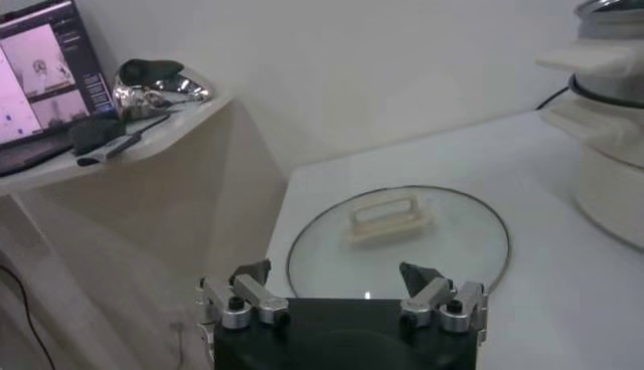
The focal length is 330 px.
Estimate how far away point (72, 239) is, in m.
0.906
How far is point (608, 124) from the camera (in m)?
0.284
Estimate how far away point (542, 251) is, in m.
0.356
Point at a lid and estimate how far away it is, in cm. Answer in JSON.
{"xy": [428, 226], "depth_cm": 44.6}
